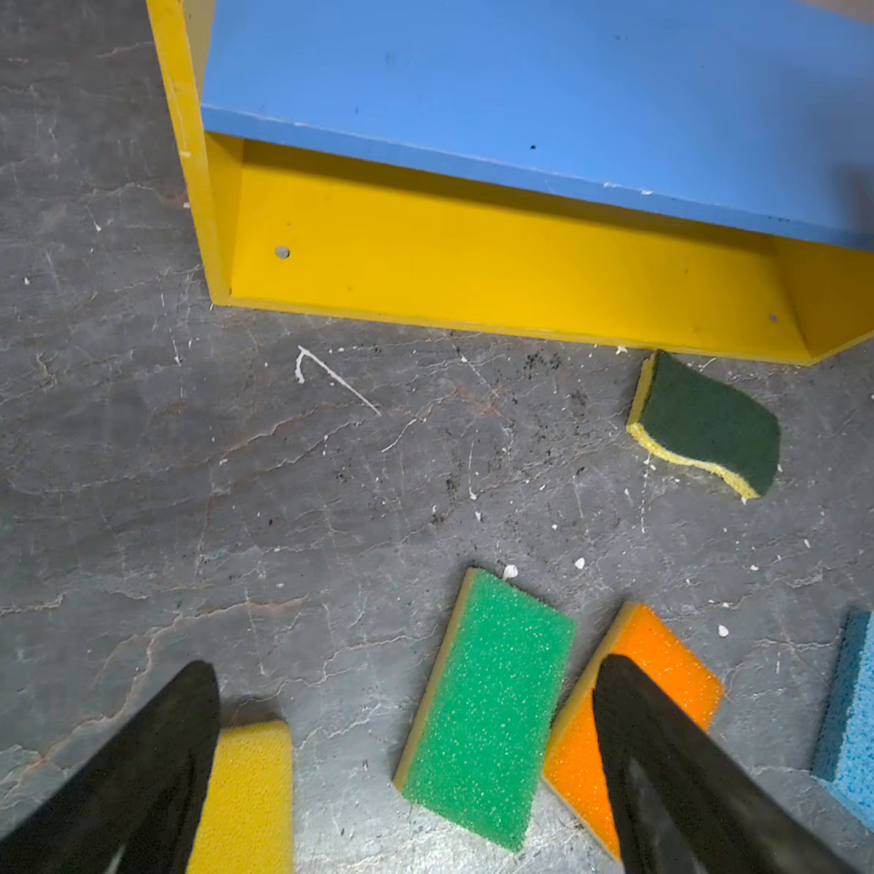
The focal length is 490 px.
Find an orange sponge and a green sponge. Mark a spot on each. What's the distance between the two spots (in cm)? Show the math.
Orange sponge: pixel (640, 639), depth ≈ 30.0 cm
Green sponge: pixel (475, 748), depth ≈ 25.8 cm
Difference in the image plane ≈ 11.3 cm
Depth difference = 30.0 − 25.8 = 4.2 cm
Distance = √(difference in the image plane² + depth difference²) = √(11.3² + 4.2²) = 12.1 cm
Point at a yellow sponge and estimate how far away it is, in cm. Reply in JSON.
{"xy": [247, 814], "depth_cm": 22.2}
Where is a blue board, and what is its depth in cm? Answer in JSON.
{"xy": [742, 113], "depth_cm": 29.1}
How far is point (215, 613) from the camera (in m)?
0.268
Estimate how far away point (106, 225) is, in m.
0.325
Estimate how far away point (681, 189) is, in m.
0.253
